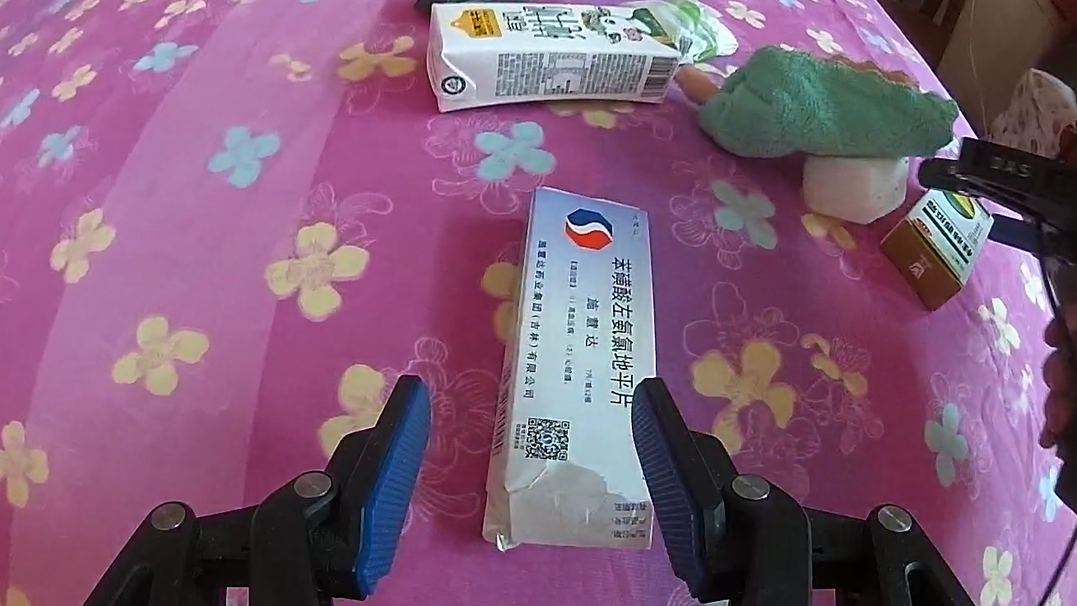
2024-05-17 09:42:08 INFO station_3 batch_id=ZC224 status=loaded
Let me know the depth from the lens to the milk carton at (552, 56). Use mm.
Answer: 215 millimetres.
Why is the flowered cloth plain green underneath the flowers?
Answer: It isn't green; it's pinkish purple.
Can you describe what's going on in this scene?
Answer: A black gripper with blue pads reaches over a pinkish-purple cloth printed with yellow and pale blue flowers. A white box with Chinese text and a red and blue logo lies between its jaws. Further back are a white carton, a green fuzzy item, a white block-like object and a small brown-sided box, with part of another dark device at the right edge.
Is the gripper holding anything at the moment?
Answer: No, its open jaws are on either side of a white box but don't appear to be gripping it.
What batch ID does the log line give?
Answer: The batch ID in the log line is ZC224.
